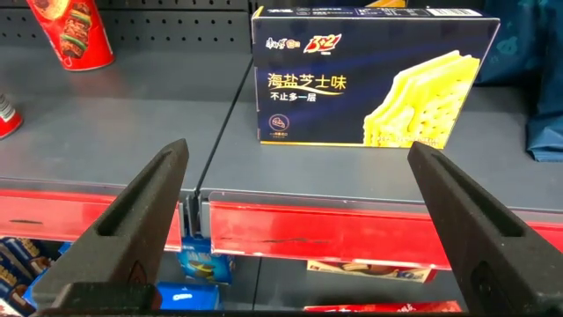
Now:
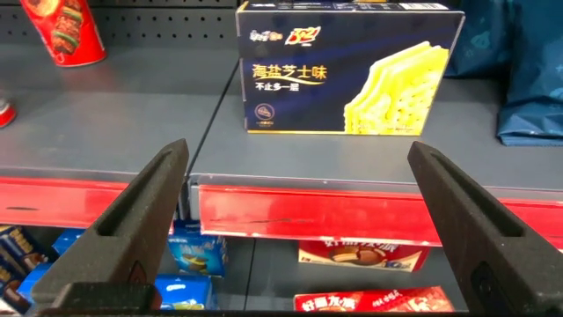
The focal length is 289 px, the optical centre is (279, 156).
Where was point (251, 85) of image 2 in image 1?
[265, 95]
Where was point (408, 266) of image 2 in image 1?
[420, 277]
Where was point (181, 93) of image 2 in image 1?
[191, 100]
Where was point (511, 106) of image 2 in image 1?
[542, 118]
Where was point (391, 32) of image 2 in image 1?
[419, 40]
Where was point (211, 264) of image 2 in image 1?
[218, 271]
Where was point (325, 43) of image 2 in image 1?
[345, 52]
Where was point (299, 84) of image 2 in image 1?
[316, 95]
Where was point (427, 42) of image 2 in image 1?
[456, 51]
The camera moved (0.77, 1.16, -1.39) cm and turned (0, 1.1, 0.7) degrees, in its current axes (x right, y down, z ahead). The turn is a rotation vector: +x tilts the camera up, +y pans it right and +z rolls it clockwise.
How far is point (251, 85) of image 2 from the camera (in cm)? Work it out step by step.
Same point in image 1: (265, 95)
Lens distortion: small
Corrected for the turn = (265, 95) rotated by (0, -1.1, -0.7) degrees = (259, 95)
Shift in y = 95 - 85 = 10 px
Pixels from centre = 95 - 156 = -61 px
Depth = (focal length × move down - pixels from centre × move ahead) / shift = (289 × 1.16 - (-61) × (-1.39)) / 10 = (335.24 - 84.79) / 10 = 250.45 / 10 = 25.0 cm
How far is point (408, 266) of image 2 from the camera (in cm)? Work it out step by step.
Same point in image 1: (420, 277)
Lens distortion: small
Corrected for the turn = (420, 277) rotated by (0, -1.1, -0.7) degrees = (415, 274)
Shift in y = 274 - 266 = 8 px, too small to triangulate
Estimated depth ≈ 59.4 cm
